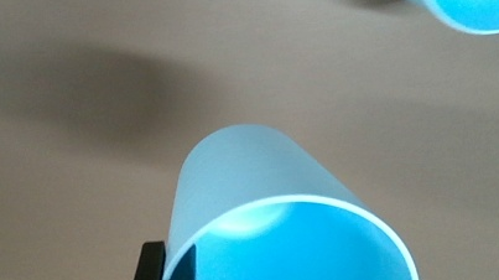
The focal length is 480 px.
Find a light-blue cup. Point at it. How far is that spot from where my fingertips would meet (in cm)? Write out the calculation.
Where the fingertips would meet: at (169, 265), depth ~ 16.4 cm
Light-blue cup: at (281, 237), depth ~ 20.8 cm
Ahead = object depth - fingertip depth = 20.8 - 16.4 = 4.4 cm
Right of the fingertips ~ 4.6 cm
Down from the fingertips ~ 0.4 cm
Straight-line distance = sqrt(ahead**2 + right**2 + down**2) = sqrt(4.4**2 + 4.6**2 + 0.4**2) = 6.4 cm
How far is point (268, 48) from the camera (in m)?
0.323
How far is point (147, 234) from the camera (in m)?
0.362
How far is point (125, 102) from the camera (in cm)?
33.2
